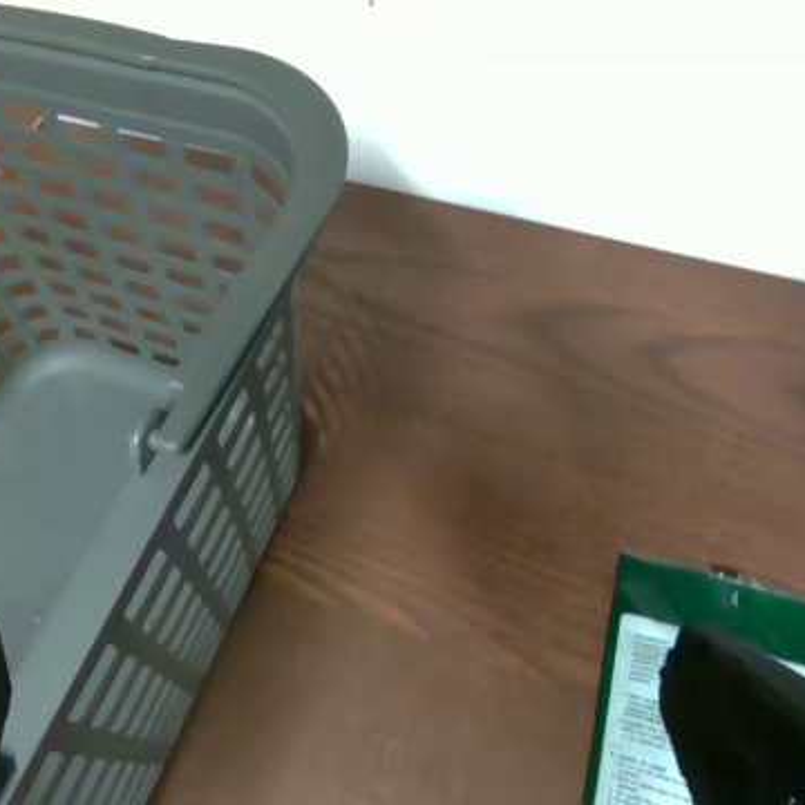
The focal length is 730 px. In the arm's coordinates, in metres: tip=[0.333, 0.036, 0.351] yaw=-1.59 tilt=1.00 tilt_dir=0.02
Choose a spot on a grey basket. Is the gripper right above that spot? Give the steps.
Grey basket: at (59, 267)
Where the gripper would land: (365, 798)
Error right in the image ≈ -0.191 m
Error up in the image ≈ 0.294 m
Image right, in the arm's axes = (cos(yaw), sin(yaw)) = (cos(-1.59), sin(-1.59)) = (-0.019, -1.000)
Image up, in the arm's axes = (-sin(yaw), cos(yaw)) = (1.000, -0.019)
Move = error right × image right + error up × image up = -0.191 × (-0.019, -1.000) + 0.294 × (1.000, -0.019) = (0.298, 0.185) m
New position = tip + move = (0.333, 0.036) + (0.298, 0.185) = (0.631, 0.221) m
Length of the move = √(0.298² + 0.185²) = 0.351 m
Lined up (within 0.02 m)? 0.351 ≥ 0.02, so no
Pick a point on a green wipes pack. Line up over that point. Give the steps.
Green wipes pack: at (685, 598)
Where the gripper would land: (365, 798)
Error right in the image ≈ 0.198 m
Error up in the image ≈ 0.109 m
Image right, in the arm's axes = (cos(yaw), sin(yaw)) = (cos(-1.59), sin(-1.59)) = (-0.019, -1.000)
Image up, in the arm's axes = (-sin(yaw), cos(yaw)) = (1.000, -0.019)
Move = error right × image right + error up × image up = 0.198 × (-0.019, -1.000) + 0.109 × (1.000, -0.019) = (0.105, -0.200) m
New position = tip + move = (0.333, 0.036) + (0.105, -0.200) = (0.438, -0.164) m
Length of the move = √(0.105² + (-0.200)²) = 0.226 m
Already lined up (within 0.02 m)? 0.226 ≥ 0.02, so no
